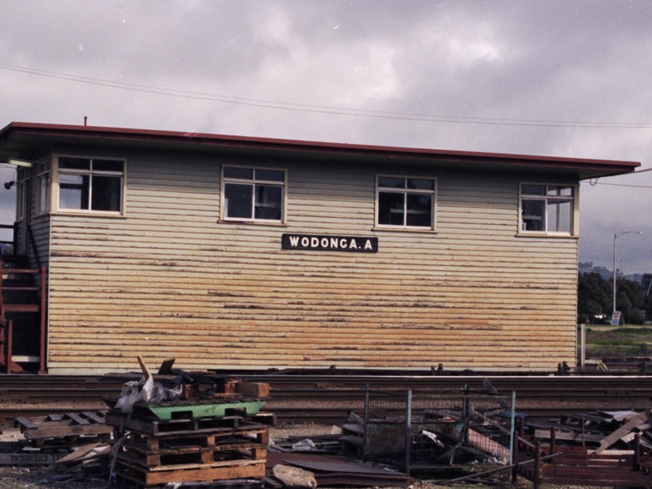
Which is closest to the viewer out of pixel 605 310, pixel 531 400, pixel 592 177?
pixel 531 400

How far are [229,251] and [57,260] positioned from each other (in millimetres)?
4259

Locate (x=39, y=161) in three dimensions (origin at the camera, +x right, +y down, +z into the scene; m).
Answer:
(-7.58, -2.18, 22.45)

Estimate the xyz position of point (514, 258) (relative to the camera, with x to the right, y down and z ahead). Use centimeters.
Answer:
(529, 39, 2409)

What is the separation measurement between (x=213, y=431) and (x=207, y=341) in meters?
12.2

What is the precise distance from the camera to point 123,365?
68.4ft

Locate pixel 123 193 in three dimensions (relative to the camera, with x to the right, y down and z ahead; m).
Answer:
(-5.05, -1.27, 21.21)

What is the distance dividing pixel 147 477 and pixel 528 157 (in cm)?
1684

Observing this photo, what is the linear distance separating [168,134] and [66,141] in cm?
256

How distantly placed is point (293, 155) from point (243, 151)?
1.30 meters

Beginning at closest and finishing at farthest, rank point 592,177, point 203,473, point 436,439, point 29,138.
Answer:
1. point 203,473
2. point 436,439
3. point 29,138
4. point 592,177

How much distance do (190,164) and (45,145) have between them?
3734 millimetres

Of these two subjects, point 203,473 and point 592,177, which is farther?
point 592,177

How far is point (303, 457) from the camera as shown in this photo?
11.2 m

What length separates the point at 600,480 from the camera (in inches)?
387

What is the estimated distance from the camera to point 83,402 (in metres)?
15.4

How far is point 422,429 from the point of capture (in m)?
11.5

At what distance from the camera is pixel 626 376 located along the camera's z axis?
21.1 metres

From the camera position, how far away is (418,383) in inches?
750

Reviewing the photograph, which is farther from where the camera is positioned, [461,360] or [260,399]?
[461,360]

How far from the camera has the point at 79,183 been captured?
21.2 metres

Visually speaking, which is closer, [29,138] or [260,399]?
[260,399]

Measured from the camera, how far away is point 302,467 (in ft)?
34.0
